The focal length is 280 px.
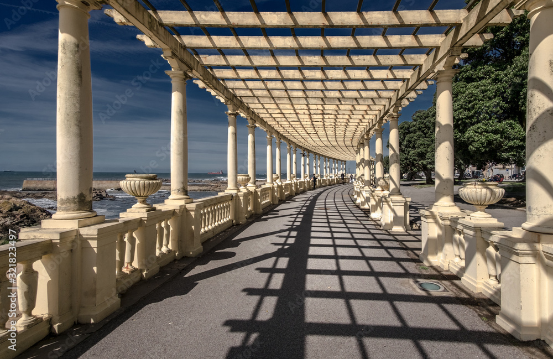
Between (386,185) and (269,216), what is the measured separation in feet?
19.1

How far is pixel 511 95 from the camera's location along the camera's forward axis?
47.1 feet

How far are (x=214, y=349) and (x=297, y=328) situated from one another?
110 cm

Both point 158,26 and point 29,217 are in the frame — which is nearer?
point 158,26

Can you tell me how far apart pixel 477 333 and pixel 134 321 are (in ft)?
15.1

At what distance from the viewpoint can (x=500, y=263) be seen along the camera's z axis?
4.23 metres

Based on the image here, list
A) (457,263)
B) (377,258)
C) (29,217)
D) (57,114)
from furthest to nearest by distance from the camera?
(29,217) > (377,258) > (457,263) > (57,114)

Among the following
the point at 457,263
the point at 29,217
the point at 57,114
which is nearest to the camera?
the point at 57,114

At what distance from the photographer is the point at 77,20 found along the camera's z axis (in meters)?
3.97

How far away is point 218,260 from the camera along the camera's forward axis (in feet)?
22.0

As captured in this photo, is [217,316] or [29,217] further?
[29,217]

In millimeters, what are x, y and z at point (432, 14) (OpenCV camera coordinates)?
(3310, -3503, 5836)

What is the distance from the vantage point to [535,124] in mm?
3666

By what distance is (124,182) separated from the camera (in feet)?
17.3

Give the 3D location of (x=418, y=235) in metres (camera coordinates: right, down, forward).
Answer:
(5.02, 1.98, 9.75)

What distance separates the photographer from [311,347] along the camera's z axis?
327 centimetres

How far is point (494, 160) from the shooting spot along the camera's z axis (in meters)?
17.7

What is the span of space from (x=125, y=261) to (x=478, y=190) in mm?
6603

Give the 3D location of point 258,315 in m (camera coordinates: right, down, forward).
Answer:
(-0.26, 1.99, 4.03)

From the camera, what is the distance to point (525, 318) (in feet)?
11.3

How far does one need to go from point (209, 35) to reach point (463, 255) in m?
7.65

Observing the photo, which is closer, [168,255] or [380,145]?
[168,255]

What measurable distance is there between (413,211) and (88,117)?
1645 centimetres
